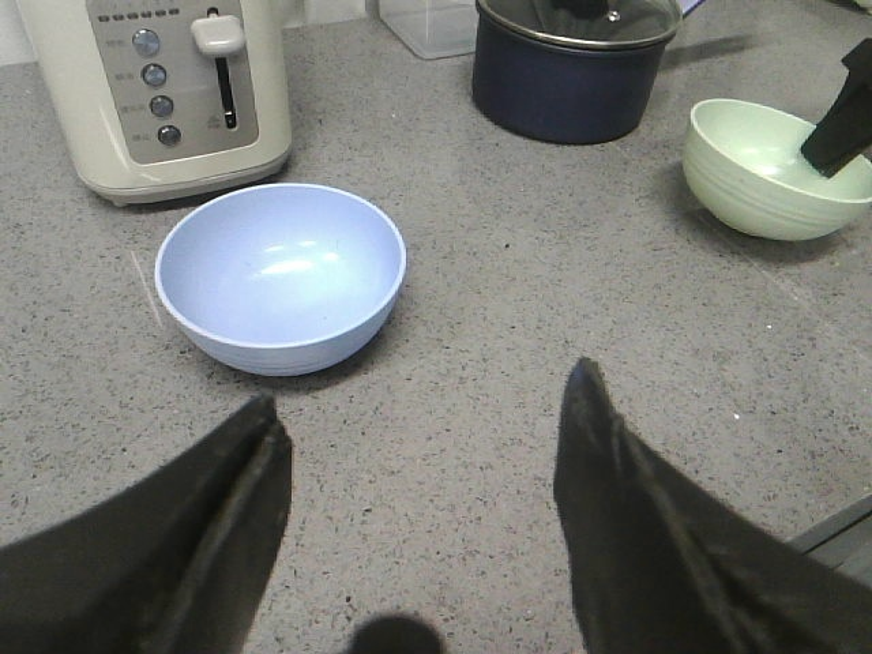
1. In the camera image, which side of the toaster at <168, 89>, left or right, is the one nearer the gripper?
Right
2. In the camera's view, which way, right or left, should the toaster at <168, 89> be pushed to move it away from the gripper?
Left
